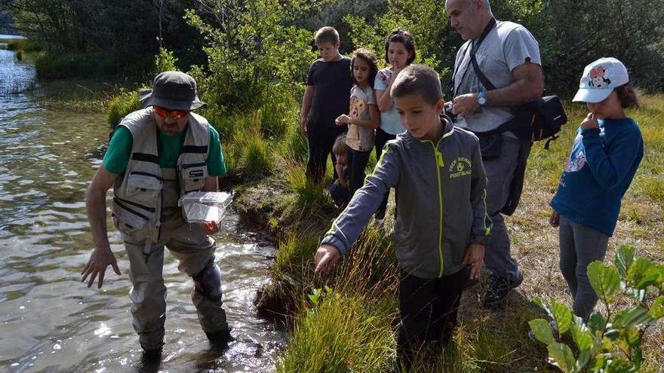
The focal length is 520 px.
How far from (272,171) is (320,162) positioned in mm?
1188

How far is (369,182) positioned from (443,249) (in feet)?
1.76

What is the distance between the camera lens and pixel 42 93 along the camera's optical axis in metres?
16.2

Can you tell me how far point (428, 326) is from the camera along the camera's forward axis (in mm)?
2795

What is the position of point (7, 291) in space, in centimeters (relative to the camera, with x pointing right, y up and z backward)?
(-292, -94, -468)

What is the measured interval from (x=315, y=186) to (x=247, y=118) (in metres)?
3.25

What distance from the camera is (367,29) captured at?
965cm

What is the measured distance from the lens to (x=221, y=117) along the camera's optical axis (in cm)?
914

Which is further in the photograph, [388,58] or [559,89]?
[559,89]

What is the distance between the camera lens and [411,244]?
261 cm

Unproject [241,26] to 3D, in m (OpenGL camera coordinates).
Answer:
(-1.68, 2.96, -9.65)

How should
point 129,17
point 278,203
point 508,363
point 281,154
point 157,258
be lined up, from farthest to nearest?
point 129,17
point 281,154
point 278,203
point 157,258
point 508,363

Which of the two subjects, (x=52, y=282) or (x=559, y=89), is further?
(x=559, y=89)

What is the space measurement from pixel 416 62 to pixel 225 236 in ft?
13.7

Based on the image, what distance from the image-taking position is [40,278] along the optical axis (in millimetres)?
4922

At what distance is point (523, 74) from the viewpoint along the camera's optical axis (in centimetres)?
333

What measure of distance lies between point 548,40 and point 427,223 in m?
14.1

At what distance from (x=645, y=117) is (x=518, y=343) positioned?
9.98 metres

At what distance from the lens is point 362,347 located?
3.01 m

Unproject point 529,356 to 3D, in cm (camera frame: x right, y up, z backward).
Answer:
(114, -98, -300)

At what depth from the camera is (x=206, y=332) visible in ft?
13.0

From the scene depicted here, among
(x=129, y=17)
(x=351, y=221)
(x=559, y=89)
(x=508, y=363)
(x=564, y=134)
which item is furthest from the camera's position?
(x=129, y=17)

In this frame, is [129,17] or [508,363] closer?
[508,363]
